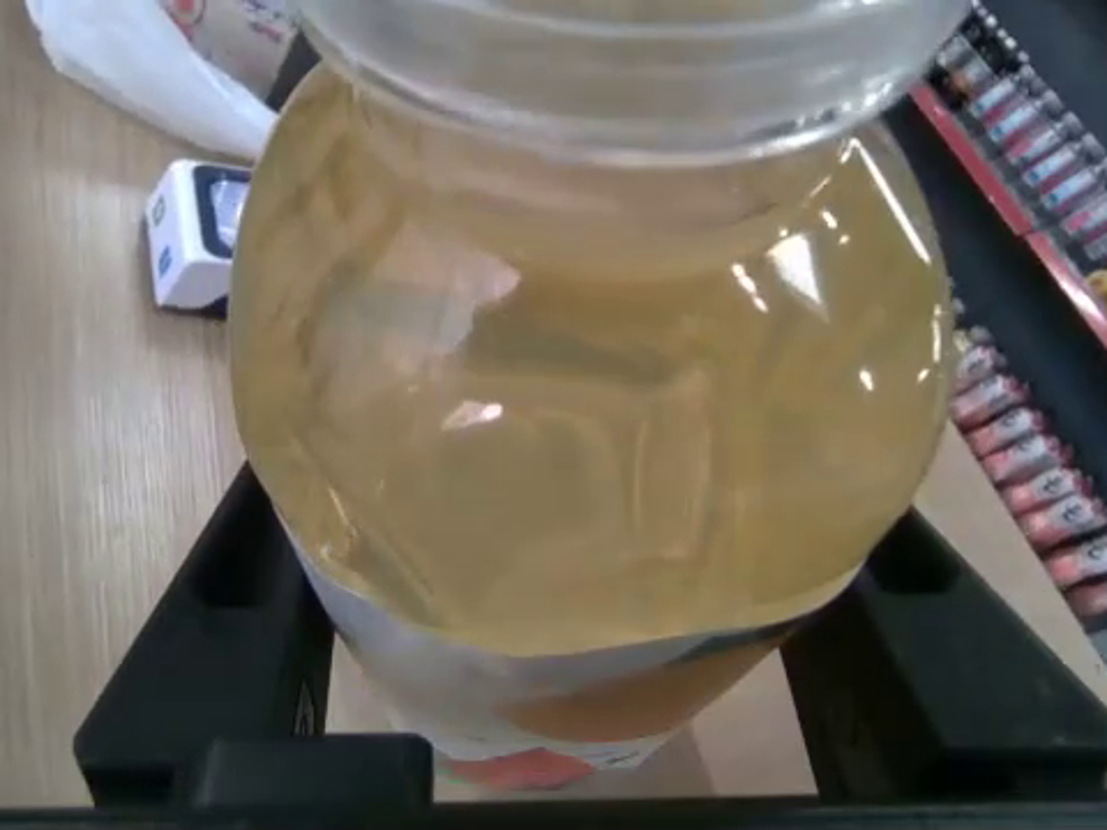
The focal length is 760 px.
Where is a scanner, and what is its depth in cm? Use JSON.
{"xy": [199, 231], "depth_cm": 48.6}
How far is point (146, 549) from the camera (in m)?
0.42
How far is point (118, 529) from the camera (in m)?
0.41
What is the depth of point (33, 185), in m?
0.50
